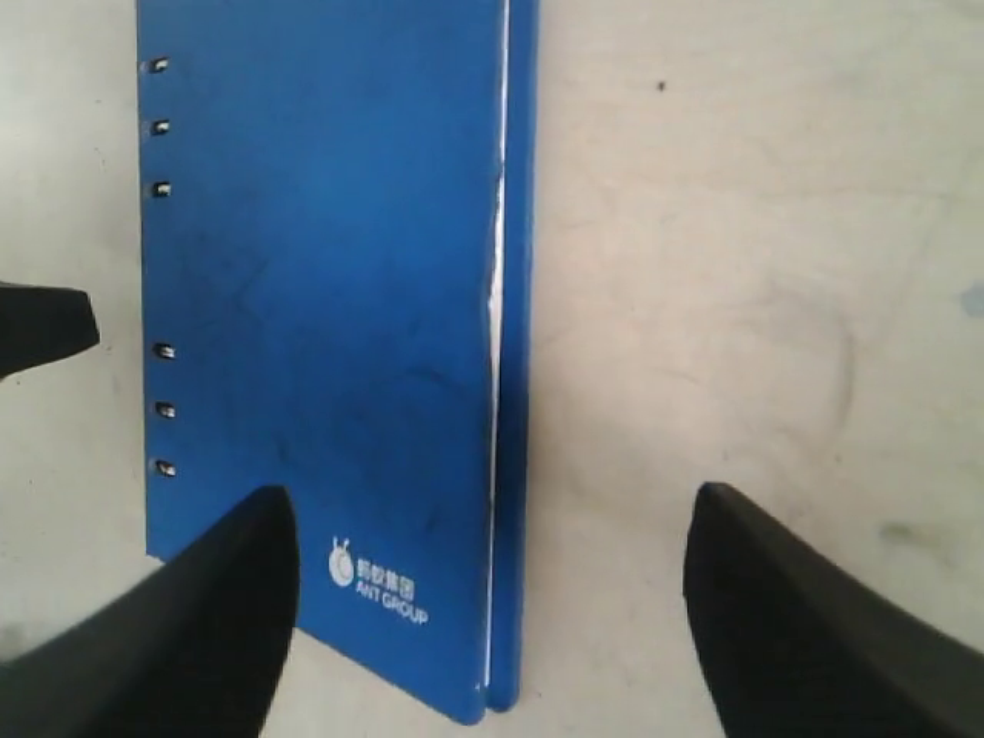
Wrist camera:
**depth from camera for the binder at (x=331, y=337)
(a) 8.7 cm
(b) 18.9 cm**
b

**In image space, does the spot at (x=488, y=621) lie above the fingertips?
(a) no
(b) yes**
a

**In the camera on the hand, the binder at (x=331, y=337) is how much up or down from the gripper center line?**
up: 0.6 cm

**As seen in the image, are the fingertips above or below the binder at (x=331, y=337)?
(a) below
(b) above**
a

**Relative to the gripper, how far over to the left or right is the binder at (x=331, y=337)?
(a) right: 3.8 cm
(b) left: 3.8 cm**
b

